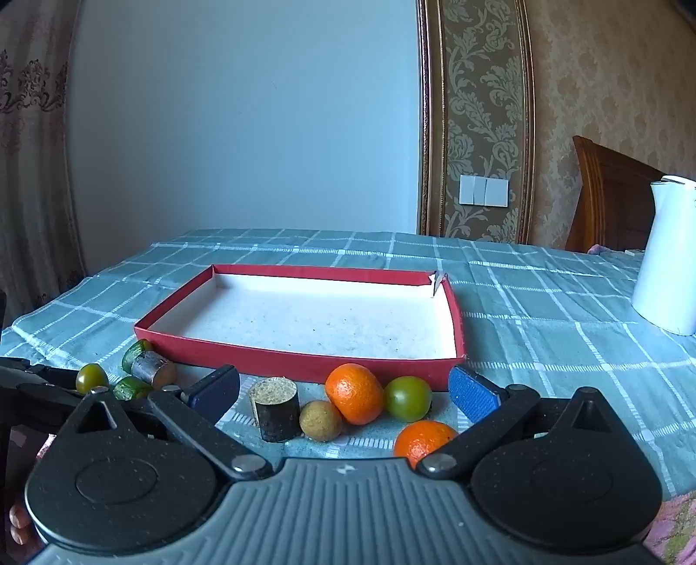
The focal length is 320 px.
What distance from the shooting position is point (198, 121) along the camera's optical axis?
0.84 m

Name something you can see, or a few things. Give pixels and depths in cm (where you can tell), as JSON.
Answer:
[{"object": "shallow red box", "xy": [296, 362], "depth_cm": 25.5}, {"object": "wooden headboard", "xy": [609, 196], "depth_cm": 86.7}, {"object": "brown fruit", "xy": [321, 420], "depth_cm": 20.2}, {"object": "green tomato", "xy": [408, 399], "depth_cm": 21.5}, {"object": "white jug", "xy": [668, 257]}, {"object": "cane stub", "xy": [276, 409], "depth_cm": 19.9}]

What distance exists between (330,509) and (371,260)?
533 millimetres

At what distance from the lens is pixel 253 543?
36 millimetres

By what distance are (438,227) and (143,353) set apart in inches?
34.09

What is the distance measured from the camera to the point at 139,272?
51.8cm

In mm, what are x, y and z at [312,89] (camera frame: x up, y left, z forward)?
(589, 93, 823)

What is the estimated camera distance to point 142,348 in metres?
0.26

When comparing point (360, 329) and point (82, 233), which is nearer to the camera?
point (360, 329)

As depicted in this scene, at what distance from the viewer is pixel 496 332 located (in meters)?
0.34

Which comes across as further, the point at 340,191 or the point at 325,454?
the point at 340,191

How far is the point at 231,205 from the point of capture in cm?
94.8

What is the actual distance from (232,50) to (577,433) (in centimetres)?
111.8

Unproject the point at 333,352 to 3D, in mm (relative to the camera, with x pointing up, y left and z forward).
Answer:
(-60, 11, 311)

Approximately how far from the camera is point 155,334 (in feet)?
0.88

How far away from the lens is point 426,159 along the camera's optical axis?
0.85 metres

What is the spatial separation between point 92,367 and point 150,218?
896mm

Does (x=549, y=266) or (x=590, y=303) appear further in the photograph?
(x=549, y=266)
